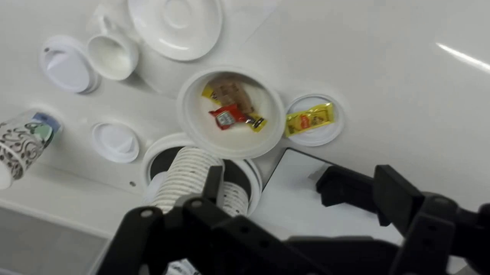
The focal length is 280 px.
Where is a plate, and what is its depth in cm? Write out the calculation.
Position in the image: (179, 34)
Endpoints: (136, 30), (221, 30)
Size in the image = 221 - 136 = 85 px
Physical size ≈ 11.3 cm
Depth = focal length × physical size / size in the image = 280 × 11.3 / 85 = 37.2 cm
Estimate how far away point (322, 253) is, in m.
0.088
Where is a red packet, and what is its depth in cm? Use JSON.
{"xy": [225, 117], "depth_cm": 42.9}
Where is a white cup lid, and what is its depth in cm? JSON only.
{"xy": [69, 70], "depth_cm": 42.9}
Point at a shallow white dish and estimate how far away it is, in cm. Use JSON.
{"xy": [321, 140], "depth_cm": 45.2}
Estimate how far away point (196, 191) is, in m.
0.398
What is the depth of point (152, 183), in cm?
50.0
